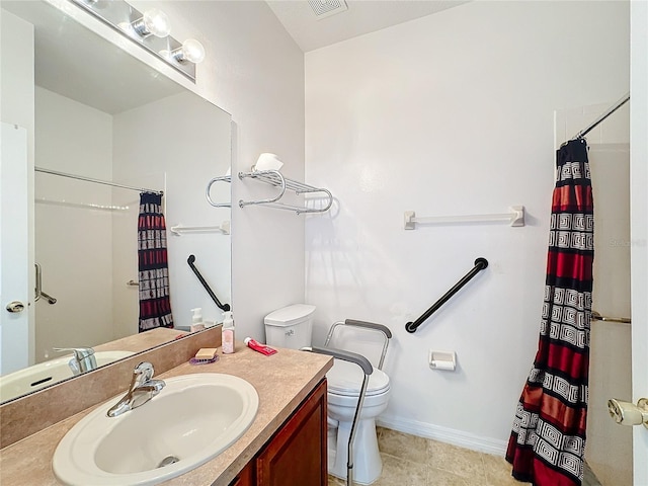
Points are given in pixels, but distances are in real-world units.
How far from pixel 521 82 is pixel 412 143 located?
0.66m

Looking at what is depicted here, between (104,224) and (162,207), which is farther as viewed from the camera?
(162,207)

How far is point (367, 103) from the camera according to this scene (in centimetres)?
192

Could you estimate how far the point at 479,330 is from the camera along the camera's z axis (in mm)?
1648

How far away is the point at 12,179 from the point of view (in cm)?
67

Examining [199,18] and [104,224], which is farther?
[199,18]

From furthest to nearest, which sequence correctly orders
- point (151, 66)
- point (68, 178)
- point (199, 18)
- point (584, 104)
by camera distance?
point (584, 104)
point (199, 18)
point (151, 66)
point (68, 178)

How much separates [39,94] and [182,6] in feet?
2.42

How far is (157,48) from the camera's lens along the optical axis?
1.04m

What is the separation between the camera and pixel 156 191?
1028 mm

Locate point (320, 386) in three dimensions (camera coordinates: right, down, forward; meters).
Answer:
(-0.01, 0.54, 1.02)

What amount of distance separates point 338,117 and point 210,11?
99 cm

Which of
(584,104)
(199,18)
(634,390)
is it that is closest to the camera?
(634,390)

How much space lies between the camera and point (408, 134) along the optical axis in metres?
1.81

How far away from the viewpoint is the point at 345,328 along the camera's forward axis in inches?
78.4

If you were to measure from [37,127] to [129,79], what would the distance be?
37 centimetres

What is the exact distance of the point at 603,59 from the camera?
1440 mm

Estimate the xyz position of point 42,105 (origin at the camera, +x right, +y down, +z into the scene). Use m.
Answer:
(-0.75, -0.37, 0.73)

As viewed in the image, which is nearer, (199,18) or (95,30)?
(95,30)

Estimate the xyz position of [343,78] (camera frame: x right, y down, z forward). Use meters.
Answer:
(0.14, -1.20, 1.99)

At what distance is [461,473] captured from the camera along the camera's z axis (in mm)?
1476

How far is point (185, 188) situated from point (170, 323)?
0.55 m

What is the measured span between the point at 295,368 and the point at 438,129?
5.33 ft
